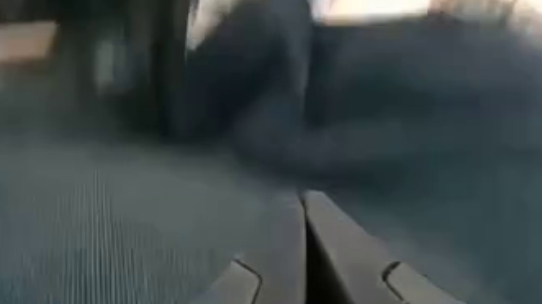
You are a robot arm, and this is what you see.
Depth of the surface at [331, 242] from the viewer? (Unit: inches)

roughly 3.2 inches

Depth of the surface at [289, 242] from the viewer? (Unit: inches)

roughly 3.2 inches

Depth of the surface at [303, 234] from the viewer? (Unit: inches)

roughly 3.3 inches

